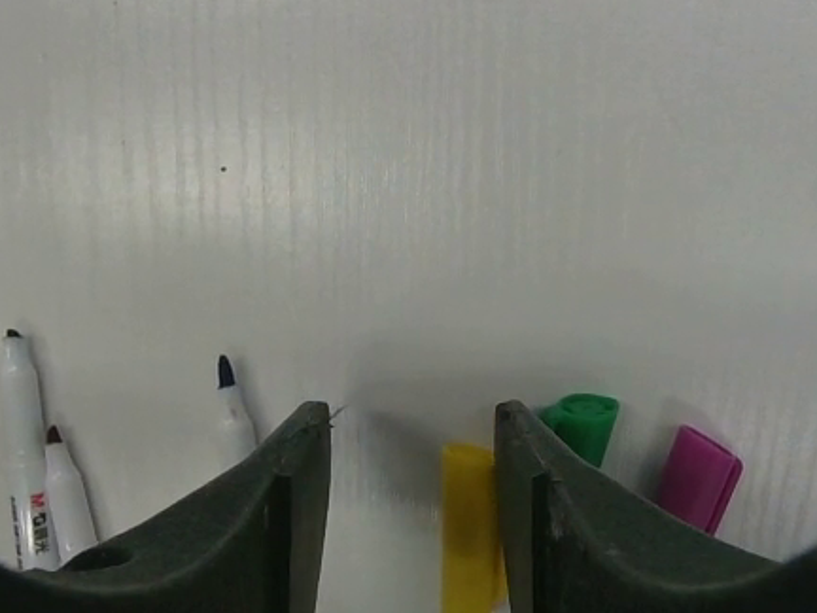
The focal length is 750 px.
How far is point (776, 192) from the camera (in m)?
0.134
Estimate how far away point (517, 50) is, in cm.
13.9
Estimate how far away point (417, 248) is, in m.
0.150
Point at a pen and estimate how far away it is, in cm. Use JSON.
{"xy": [19, 381], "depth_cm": 17.2}
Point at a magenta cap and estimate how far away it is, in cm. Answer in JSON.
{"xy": [700, 475], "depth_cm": 13.9}
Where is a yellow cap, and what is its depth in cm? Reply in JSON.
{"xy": [469, 494], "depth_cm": 15.1}
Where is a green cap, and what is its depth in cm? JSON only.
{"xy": [579, 419], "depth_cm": 14.3}
